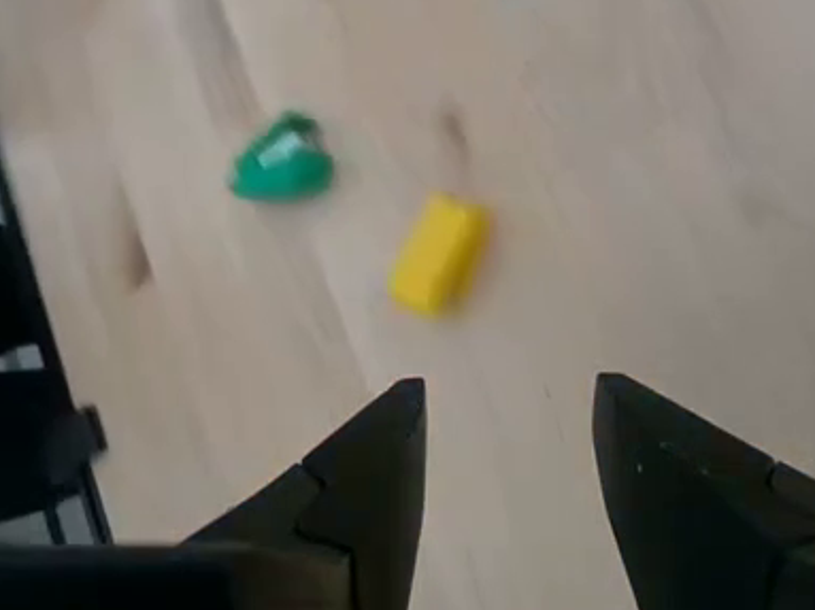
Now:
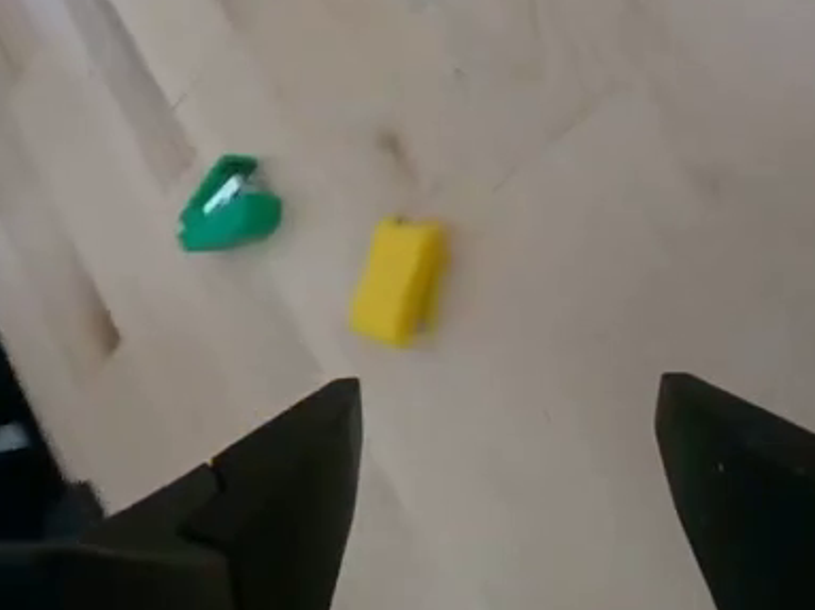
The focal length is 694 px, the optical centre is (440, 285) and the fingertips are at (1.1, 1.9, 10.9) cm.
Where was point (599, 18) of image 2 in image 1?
[675, 40]
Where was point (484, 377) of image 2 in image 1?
[506, 358]
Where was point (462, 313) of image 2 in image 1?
[494, 293]
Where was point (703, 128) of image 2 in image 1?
[756, 156]
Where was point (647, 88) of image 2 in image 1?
[711, 111]
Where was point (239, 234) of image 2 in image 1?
[289, 189]
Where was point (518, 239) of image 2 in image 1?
[559, 232]
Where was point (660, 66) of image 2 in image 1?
[727, 93]
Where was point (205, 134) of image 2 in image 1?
[271, 91]
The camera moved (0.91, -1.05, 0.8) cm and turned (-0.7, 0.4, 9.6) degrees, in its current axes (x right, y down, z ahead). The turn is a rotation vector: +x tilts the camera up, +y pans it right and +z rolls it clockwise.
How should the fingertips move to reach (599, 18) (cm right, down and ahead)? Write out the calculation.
Same point in image 1: (675, 40)
Lens distortion: small
Without the rotation = (675, 40) rotated by (0.7, -0.4, -9.6) degrees = (626, -5)
Shift in x = 626 - 599 = 27 px
Pixels from centre = 626 - 440 = 186 px
Depth = (focal length * move right - pixels from centre * move ahead) / shift = (694 * 0.91 - 186 * 0.8) / 27 = (631.54 - 148.8) / 27 = 482.74 / 27 = 17.9 cm
Right of the camera = (x - centre x) * depth / focal length = (599 - 440) * 17.9 / 694 = 4.1 cm
Down from the camera = (y - centre y) * depth / focal length = (18 - 285) * 17.9 / 694 = -6.9 cm
Offset = (right, down, depth) - fingertips = (4.1, -6.9, 17.9) - (1.1, 1.9, 10.9) = (3.0, -8.8, 7.0) cm
Between the fingers? no
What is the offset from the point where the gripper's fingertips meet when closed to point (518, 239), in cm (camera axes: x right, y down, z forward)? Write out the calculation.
Same point in image 1: (559, 232)
Lens distortion: small
Without the rotation = (559, 232) rotated by (0.7, -0.4, -9.6) degrees = (543, 205)
Shift in y = 205 - 239 = -34 px
Pixels from centre = 205 - 285 = -80 px
Depth = (focal length * move down - pixels from centre * move ahead) / shift = (694 * (-1.05) - (-80) * 0.8) / (-34) = (-728.7 - (-64)) / (-34) = -664.7 / (-34) = 19.6 cm
Right of the camera = (x - centre x) * depth / focal length = (518 - 440) * 19.6 / 694 = 2.2 cm
Down from the camera = (y - centre y) * depth / focal length = (239 - 285) * 19.6 / 694 = -1.3 cm
Offset = (right, down, depth) - fingertips = (2.2, -1.3, 19.6) - (1.1, 1.9, 10.9) = (1.1, -3.2, 8.7) cm
Between the fingers? no
